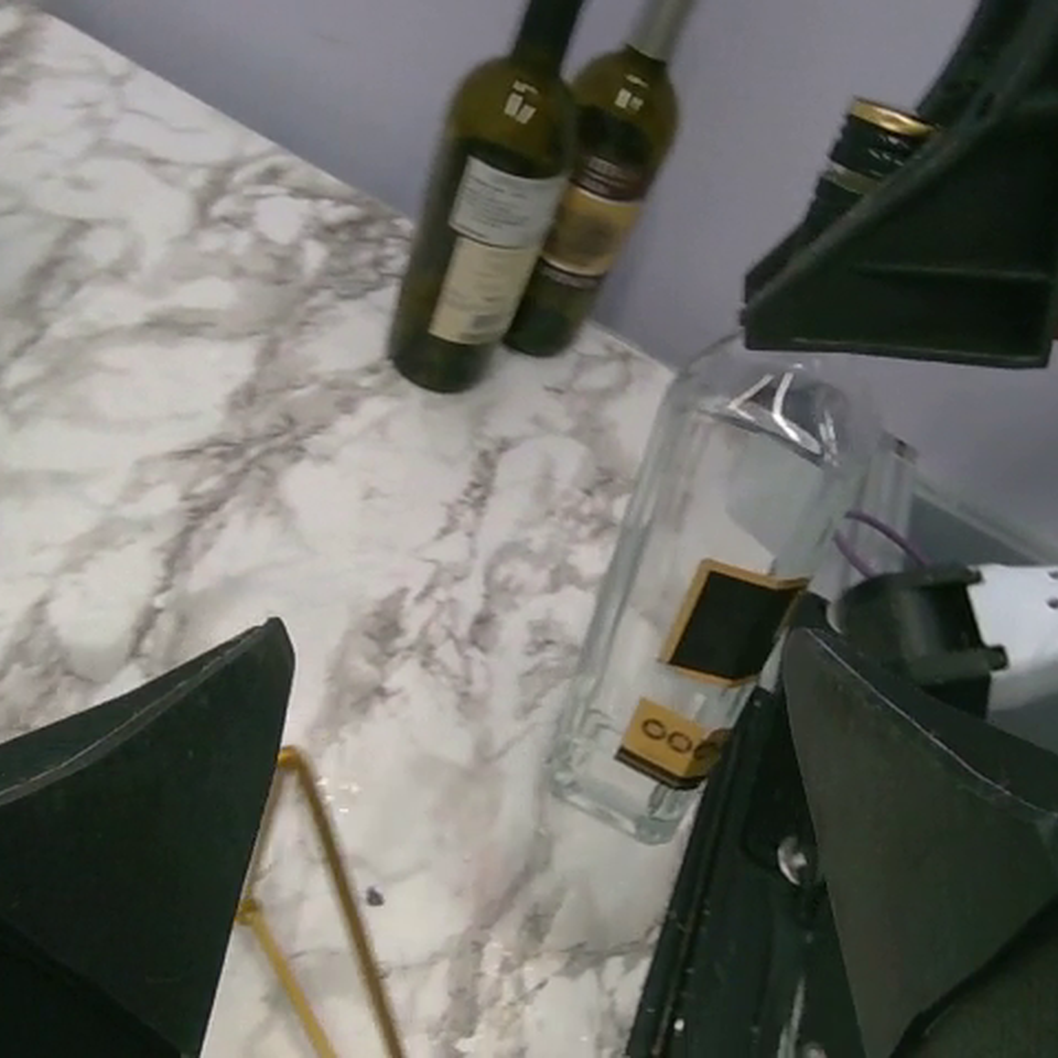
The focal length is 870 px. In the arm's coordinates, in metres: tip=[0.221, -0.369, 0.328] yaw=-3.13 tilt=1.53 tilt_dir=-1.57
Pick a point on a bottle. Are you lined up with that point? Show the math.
Bottle: at (508, 144)
Where the gripper would land, going straight down: (325, 980)
Gap right in the picture ≈ 0.006 m
Gap up in the picture ≈ 0.357 m
Picture right, in the arm's axes = (cos(yaw), sin(yaw)) = (cos(-3.13), sin(-3.13)) = (-1.000, -0.012)
Picture up, in the arm's axes = (-sin(yaw), cos(yaw)) = (0.012, -1.000)
Move = gap right · picture right + gap up · picture up = 0.006 · (-1.000, -0.012) + 0.357 · (0.012, -1.000) = (-0.002, -0.357) m
Goal = tip + move = (0.221, -0.369) + (-0.002, -0.357) = (0.219, -0.726) m
Length of the move = √((-0.002)² + (-0.357)²) = 0.357 m
Lined up (within 0.02 m)? 0.357 ≥ 0.02, so no
